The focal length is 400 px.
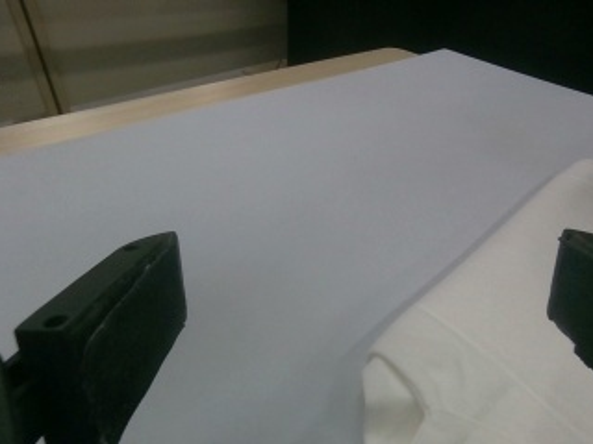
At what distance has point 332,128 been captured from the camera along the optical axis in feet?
1.210

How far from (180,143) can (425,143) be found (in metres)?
0.213

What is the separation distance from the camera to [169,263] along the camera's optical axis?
0.282ft

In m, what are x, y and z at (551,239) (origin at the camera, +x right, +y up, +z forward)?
(0.161, -0.011, 0.241)

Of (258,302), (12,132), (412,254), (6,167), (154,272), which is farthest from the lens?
(12,132)

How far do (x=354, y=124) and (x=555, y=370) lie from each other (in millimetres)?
266

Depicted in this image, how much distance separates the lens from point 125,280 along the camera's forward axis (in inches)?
2.88

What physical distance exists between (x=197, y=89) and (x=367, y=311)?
1.250 feet

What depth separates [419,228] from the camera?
0.263 m

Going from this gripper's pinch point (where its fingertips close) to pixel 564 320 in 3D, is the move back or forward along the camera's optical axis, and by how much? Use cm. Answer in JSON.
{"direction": "back", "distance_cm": 3.0}

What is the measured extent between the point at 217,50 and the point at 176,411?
165.5 centimetres

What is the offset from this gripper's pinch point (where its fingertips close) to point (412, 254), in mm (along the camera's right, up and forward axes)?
(53, -12, 130)

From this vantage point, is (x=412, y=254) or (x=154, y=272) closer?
(x=154, y=272)

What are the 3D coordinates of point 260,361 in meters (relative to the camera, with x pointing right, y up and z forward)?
(-0.016, -0.064, 0.184)

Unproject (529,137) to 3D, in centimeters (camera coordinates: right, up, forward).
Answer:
(23.3, 8.5, 38.5)

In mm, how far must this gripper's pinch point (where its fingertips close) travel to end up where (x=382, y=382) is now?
74

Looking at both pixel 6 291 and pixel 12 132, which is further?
pixel 12 132

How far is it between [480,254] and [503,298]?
0.032 metres

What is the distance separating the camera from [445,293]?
20.2cm

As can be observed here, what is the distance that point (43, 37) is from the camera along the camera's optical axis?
4.028 ft

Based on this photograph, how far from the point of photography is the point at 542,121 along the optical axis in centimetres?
42.0

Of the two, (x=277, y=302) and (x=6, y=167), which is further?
(x=6, y=167)

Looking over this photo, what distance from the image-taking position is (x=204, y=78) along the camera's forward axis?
163.7 centimetres

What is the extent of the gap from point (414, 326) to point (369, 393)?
0.039 meters

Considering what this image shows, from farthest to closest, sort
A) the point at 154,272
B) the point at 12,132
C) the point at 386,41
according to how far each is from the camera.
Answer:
1. the point at 386,41
2. the point at 12,132
3. the point at 154,272

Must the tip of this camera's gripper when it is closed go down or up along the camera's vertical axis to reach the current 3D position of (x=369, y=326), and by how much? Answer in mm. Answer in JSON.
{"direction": "down", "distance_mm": 45}

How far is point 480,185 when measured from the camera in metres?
0.309
